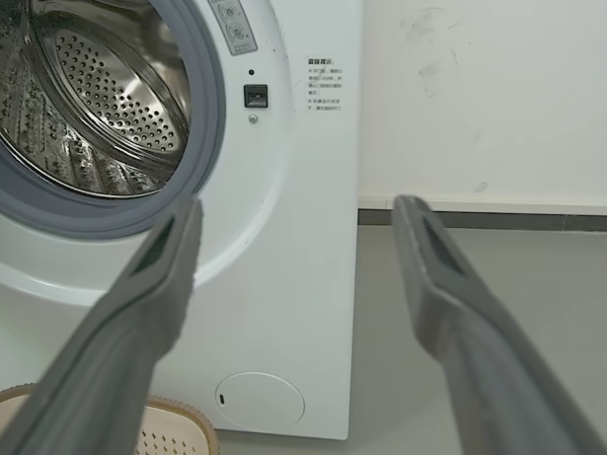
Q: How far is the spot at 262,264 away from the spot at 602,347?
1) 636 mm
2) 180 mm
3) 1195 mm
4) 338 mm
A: 1
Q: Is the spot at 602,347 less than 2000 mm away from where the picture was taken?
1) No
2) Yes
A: 2
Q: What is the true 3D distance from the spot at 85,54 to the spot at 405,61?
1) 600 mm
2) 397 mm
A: 1
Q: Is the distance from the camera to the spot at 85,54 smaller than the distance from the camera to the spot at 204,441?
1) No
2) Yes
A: 1
